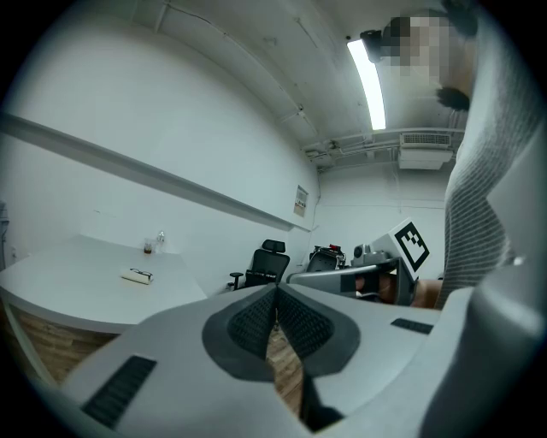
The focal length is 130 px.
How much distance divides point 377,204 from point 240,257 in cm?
254.8

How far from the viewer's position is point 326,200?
275.6 cm

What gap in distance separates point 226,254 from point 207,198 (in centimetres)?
71.3

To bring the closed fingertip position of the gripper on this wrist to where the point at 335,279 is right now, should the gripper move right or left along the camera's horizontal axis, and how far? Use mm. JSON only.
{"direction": "right", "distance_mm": 61}

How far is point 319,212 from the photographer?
2.80 metres

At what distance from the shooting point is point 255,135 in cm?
155.8

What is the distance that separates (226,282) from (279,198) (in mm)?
1419

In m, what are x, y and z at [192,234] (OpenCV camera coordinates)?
(-0.835, 0.166, 1.217)

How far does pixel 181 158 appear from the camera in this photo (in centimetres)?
96.2

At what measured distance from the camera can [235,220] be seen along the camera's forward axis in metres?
1.59

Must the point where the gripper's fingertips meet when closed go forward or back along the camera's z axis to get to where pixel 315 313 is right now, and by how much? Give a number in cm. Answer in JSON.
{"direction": "back", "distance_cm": 4.6}

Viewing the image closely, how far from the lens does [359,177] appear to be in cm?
237.7

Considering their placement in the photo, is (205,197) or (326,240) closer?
(205,197)

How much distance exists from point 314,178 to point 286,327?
10.088 feet

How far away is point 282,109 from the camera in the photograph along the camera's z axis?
5.494ft

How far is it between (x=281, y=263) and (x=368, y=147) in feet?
8.75

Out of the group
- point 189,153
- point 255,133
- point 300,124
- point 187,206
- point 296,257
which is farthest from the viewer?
point 296,257

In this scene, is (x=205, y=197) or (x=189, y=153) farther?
(x=205, y=197)

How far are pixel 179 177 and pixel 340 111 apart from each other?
2357 mm

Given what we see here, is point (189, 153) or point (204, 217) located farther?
point (204, 217)

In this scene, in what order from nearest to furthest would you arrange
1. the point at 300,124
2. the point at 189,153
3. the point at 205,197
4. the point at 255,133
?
the point at 189,153, the point at 205,197, the point at 255,133, the point at 300,124

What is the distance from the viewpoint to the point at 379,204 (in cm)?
201.3

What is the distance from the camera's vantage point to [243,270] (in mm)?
1709

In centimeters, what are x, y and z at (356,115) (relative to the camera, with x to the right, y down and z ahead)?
(131.9, -163.6, 148.5)

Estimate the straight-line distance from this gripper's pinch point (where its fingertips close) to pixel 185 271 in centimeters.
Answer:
103.3

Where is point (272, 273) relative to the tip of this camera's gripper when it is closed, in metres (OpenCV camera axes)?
(-0.016, 0.664, 1.514)

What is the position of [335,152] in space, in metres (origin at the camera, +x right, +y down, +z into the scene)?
(1.263, -1.340, 2.290)
